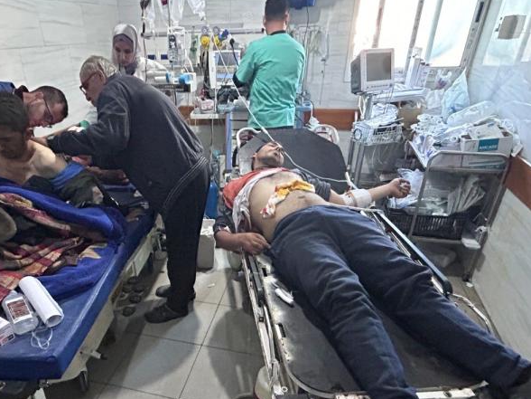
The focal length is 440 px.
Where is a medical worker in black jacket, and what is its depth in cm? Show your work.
Location: (147, 166)
Endpoints: (98, 56), (187, 313)
Apparent span = √((187 − 98)² + (313 − 56)²) = 272 px
Real span ≈ 131.2 cm
Depth = focal length × real span ÷ apparent span = 440 × 131.2 ÷ 272 = 212.2 cm
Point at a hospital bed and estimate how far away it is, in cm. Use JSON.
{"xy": [29, 359], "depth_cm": 148.1}
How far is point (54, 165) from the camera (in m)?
2.22
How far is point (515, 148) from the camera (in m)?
2.50
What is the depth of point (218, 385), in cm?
214.1
